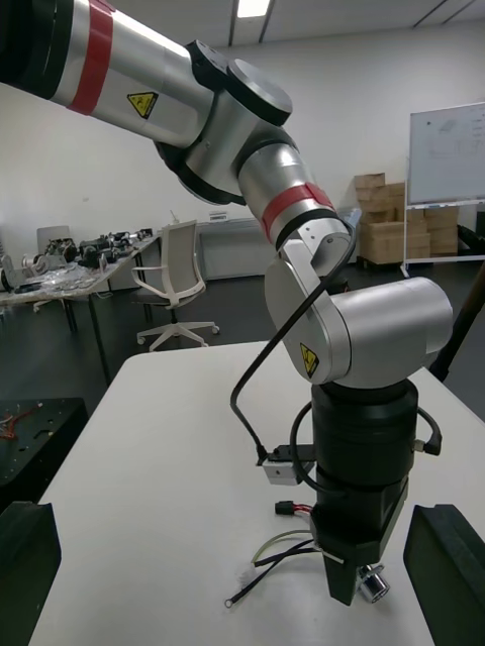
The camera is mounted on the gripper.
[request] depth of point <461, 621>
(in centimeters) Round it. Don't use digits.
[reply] Eight centimetres
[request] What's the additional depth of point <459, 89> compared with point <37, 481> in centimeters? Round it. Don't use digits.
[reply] Two hundred ninety-three centimetres
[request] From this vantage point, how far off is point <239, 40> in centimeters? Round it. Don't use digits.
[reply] Four hundred thirty-two centimetres
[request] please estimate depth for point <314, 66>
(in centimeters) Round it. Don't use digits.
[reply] Four hundred forty-seven centimetres
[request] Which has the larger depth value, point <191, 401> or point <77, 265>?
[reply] Point <77, 265>
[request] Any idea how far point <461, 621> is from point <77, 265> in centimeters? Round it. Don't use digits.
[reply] Three hundred thirty-nine centimetres
